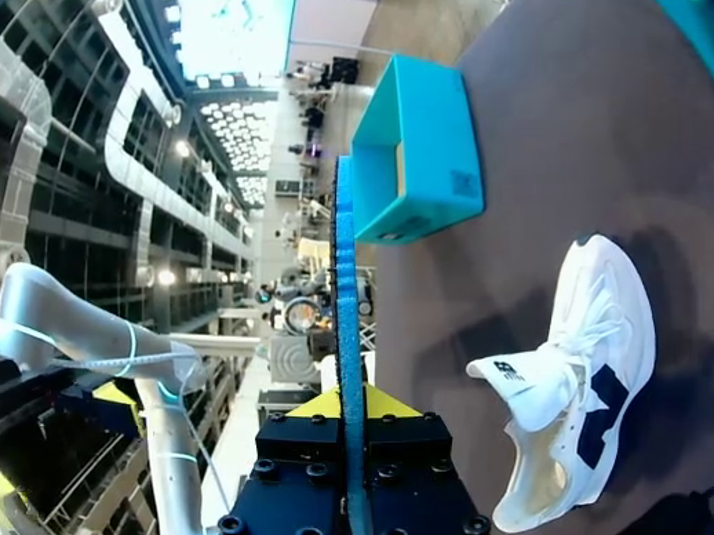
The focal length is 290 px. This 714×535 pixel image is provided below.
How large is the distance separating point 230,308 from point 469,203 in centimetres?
707.3

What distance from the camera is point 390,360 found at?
2.706 ft

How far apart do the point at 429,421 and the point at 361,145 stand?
2.642 ft

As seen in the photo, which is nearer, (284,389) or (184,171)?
(284,389)

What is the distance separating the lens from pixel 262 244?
6.432 m

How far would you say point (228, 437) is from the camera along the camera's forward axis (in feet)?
11.925

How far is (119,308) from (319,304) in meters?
4.097

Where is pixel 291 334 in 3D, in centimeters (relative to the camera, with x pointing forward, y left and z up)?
(333.4, 78.0, -79.2)

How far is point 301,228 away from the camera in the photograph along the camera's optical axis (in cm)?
630.9

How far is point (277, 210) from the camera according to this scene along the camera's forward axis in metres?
6.450

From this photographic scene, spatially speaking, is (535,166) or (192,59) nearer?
(535,166)

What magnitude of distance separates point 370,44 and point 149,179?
473.8 centimetres

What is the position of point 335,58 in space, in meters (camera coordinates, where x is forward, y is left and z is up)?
(4.551, 0.404, 4.046)

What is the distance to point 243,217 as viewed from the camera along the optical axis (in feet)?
22.225

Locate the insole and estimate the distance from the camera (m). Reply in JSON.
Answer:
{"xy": [343, 272], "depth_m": 0.077}

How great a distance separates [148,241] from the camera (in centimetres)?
470.0

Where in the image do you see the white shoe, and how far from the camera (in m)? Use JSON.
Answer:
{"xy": [585, 384], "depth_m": 0.156}

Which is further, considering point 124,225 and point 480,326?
point 124,225

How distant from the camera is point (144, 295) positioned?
4.961m
